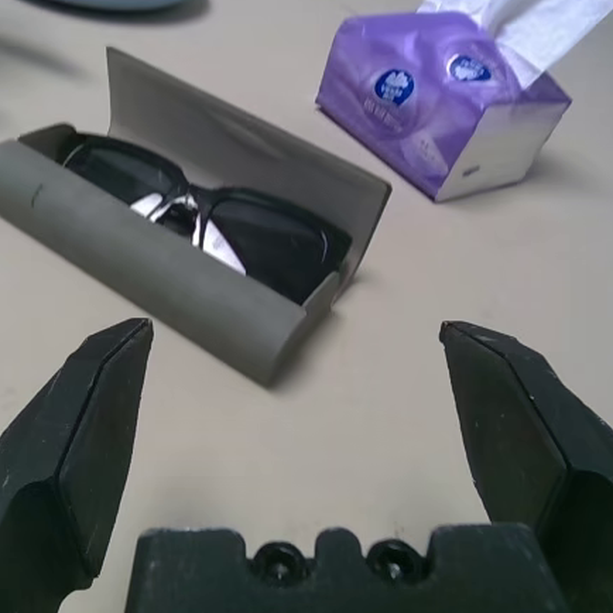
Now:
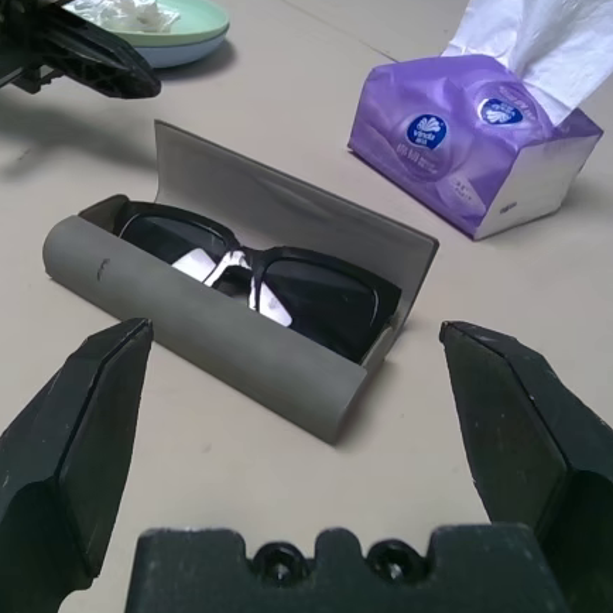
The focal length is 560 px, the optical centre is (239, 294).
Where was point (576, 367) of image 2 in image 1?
[524, 329]
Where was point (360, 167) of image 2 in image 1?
[327, 124]
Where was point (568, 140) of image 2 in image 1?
[535, 105]
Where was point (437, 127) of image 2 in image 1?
[405, 83]
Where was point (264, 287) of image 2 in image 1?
[210, 225]
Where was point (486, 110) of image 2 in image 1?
[455, 67]
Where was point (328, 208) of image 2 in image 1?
[282, 149]
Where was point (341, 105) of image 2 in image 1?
[313, 63]
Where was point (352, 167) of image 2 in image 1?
[318, 123]
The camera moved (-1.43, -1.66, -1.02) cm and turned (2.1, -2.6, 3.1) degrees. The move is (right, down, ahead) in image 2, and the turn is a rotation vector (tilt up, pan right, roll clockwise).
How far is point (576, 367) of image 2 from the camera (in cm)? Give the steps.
Match in image 1: (524, 329)
Lens distortion: small
With the camera's turn undone = (524, 329) rotated by (-2.1, 2.6, -3.1) degrees = (560, 334)
Shift in y = 334 − 367 = -33 px
Pixels from centre = 334 − 294 = 40 px
Depth = (focal length × move down − pixels from centre × move ahead) ÷ shift = (560 × (-1.66) − 40 × (-1.02)) ÷ (-33) = (-929.6 − (-40.8)) ÷ (-33) = -888.8 ÷ (-33) = 26.9 cm
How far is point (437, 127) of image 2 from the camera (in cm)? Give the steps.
Match in image 1: (405, 83)
Lens distortion: small
With the camera's turn undone = (405, 83) rotated by (-2.1, 2.6, -3.1) degrees = (419, 94)
Shift in y = 94 − 127 = -33 px
Pixels from centre = 94 − 294 = -200 px
Depth = (focal length × move down − pixels from centre × move ahead) ÷ shift = (560 × (-1.66) − (-200) × (-1.02)) ÷ (-33) = (-929.6 − 204) ÷ (-33) = -1133.6 ÷ (-33) = 34.4 cm
